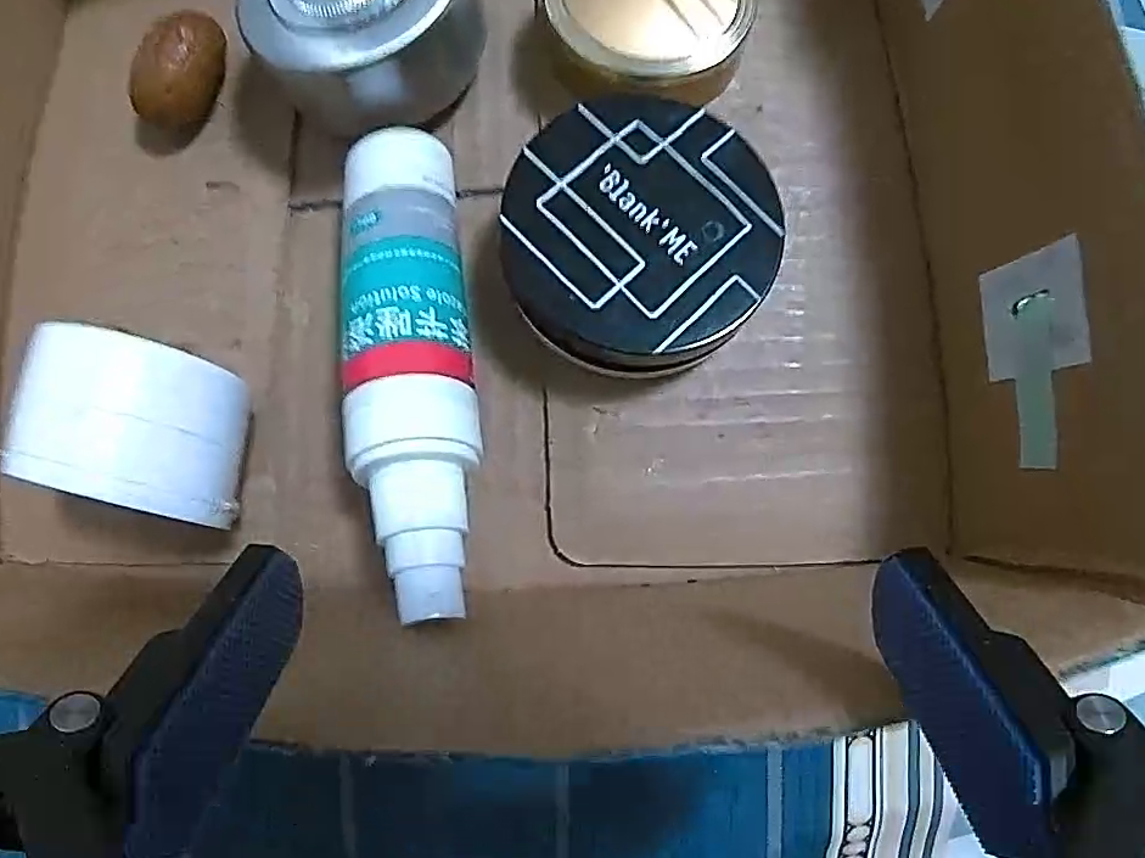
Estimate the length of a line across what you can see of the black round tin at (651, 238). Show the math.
Real size ~ 7.3 cm
Edge pixels: (500, 208), (782, 265)
Size in the image = sqrt((782 - 500)**2 + (265 - 208)**2) = 288 px
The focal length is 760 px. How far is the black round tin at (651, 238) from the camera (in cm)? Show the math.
Depth = focal length * real size / size in the image = 760 * 7.3 / 288 = 19.3 cm
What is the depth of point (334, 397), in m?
0.21
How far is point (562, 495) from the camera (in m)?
0.20
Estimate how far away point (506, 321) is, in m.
0.21
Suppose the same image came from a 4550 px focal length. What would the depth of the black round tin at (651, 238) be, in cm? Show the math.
Depth = focal length * real size / size in the image = 4550 * 7.3 / 288 = 115.3 cm
